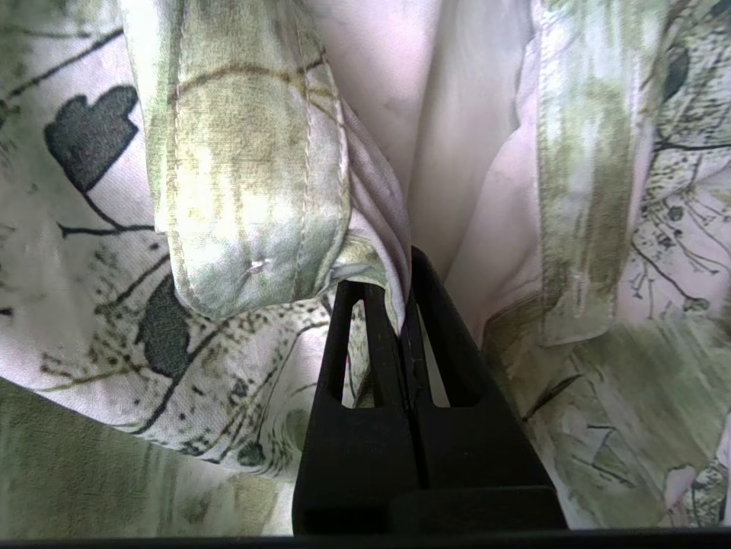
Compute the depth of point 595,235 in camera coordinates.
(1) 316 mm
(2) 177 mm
(2)
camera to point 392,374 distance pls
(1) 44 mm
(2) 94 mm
(2)
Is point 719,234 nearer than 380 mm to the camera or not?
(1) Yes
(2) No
(1)
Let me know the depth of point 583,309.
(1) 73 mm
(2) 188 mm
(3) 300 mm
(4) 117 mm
(2)
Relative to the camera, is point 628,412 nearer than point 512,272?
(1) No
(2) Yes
(1)
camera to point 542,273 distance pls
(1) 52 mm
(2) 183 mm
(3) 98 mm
(2)
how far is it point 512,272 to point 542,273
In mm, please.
11 mm
